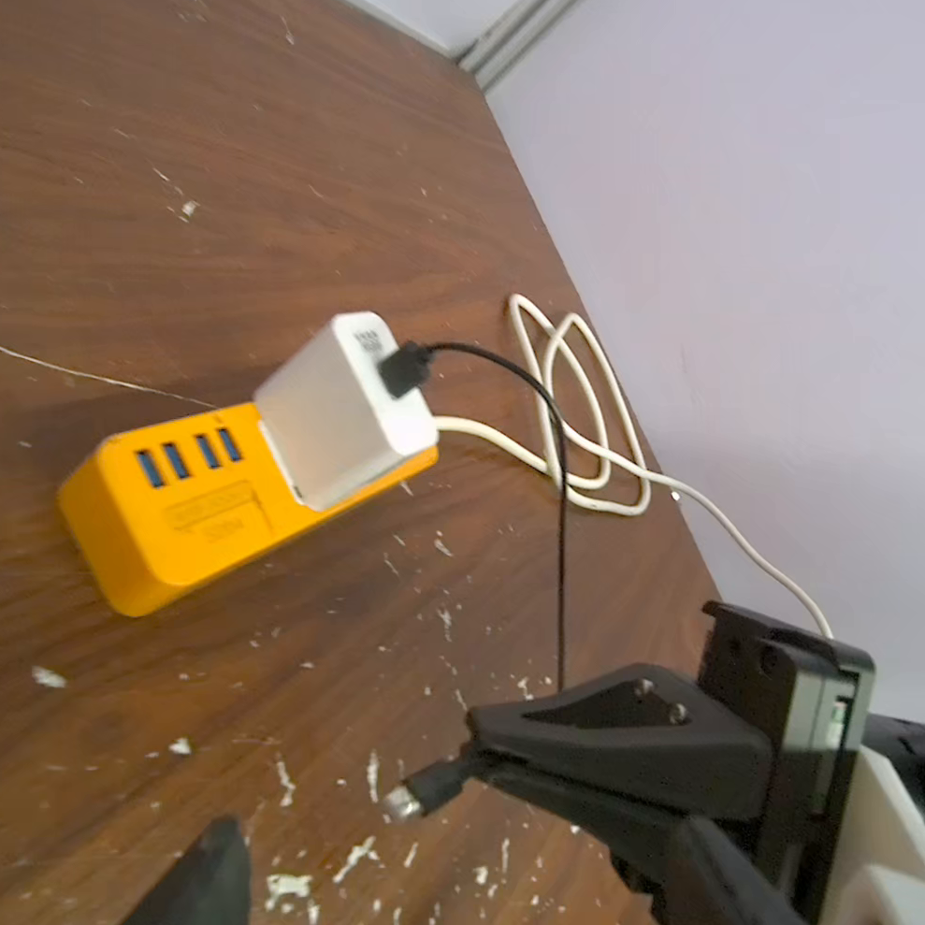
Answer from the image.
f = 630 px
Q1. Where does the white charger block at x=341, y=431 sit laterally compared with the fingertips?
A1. left 3.8 cm

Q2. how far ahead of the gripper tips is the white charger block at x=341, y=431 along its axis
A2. roughly 13.9 cm

